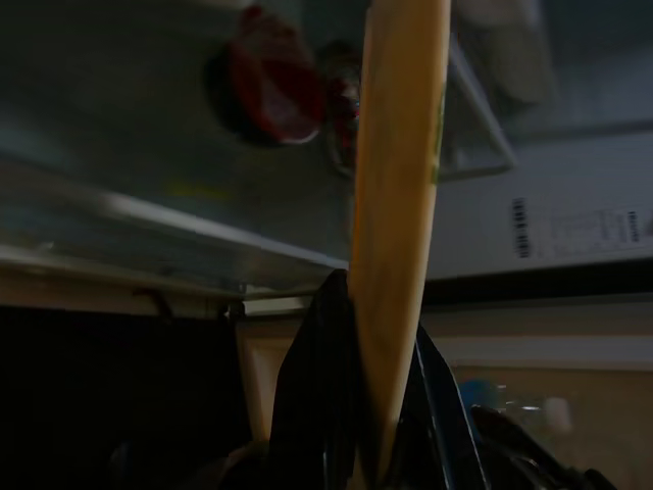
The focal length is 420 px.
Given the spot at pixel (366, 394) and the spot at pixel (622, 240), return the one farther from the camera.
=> spot at pixel (622, 240)
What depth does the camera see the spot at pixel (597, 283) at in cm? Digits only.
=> 41.9
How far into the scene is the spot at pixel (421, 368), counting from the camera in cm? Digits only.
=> 7.0
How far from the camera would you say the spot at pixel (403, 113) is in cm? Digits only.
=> 6.1
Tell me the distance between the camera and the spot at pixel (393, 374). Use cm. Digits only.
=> 6.5
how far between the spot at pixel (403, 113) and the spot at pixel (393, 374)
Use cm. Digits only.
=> 4.0
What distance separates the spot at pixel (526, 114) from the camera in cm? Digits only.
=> 47.8
